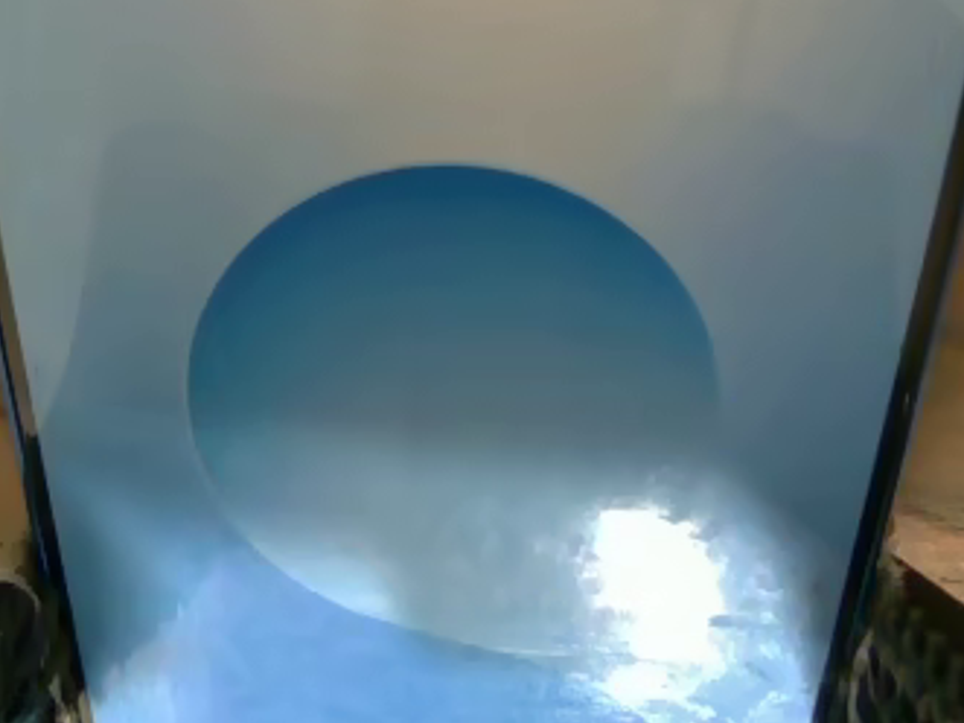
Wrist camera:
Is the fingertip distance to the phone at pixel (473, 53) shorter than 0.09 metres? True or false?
true
